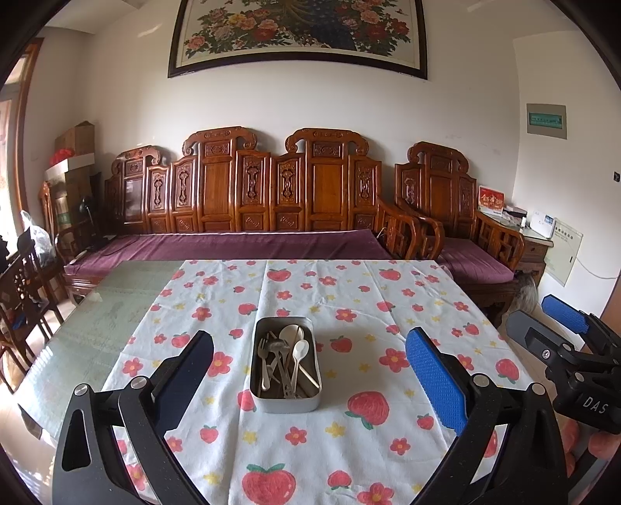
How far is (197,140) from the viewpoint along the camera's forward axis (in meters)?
1.296

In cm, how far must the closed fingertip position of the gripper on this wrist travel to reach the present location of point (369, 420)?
34.4

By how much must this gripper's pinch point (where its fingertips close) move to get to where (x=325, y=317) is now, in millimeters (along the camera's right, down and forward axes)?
(39, 103, 476)

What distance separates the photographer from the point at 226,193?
1.416 metres

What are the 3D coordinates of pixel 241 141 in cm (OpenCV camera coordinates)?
(-43.7, -78.4, 133.6)

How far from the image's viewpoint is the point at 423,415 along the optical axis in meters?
0.346

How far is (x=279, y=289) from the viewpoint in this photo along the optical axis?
2.348 ft

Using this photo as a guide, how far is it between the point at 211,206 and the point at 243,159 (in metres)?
0.367

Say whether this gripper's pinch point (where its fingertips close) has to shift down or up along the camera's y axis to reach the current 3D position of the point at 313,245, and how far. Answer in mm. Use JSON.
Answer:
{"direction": "up", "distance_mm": 135}

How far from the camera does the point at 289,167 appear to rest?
4.588ft

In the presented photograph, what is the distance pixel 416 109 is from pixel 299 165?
36.85 inches

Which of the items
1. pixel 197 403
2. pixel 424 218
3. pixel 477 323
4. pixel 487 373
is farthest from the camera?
pixel 424 218

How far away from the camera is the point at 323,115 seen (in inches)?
51.82

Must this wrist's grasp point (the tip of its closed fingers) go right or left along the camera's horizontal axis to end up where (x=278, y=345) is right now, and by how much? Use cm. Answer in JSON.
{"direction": "left", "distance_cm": 6.7}

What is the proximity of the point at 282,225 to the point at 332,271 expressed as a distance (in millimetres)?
761

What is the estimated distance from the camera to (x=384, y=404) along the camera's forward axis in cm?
37.8

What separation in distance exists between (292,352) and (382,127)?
1494 millimetres

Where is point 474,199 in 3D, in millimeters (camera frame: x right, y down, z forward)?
(1256, -493, 1457)

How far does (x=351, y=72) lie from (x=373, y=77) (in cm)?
15.3

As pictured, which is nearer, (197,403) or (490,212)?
(197,403)

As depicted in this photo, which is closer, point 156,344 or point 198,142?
point 156,344

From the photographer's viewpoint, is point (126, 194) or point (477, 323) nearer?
point (477, 323)

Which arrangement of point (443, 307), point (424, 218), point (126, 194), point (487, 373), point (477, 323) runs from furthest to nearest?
point (126, 194), point (424, 218), point (443, 307), point (477, 323), point (487, 373)

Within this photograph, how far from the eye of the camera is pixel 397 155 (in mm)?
1426

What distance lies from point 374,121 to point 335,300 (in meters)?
1.285

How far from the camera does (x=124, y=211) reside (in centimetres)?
139.7

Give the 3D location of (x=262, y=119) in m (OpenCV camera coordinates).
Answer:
(-0.303, -0.926, 1.312)
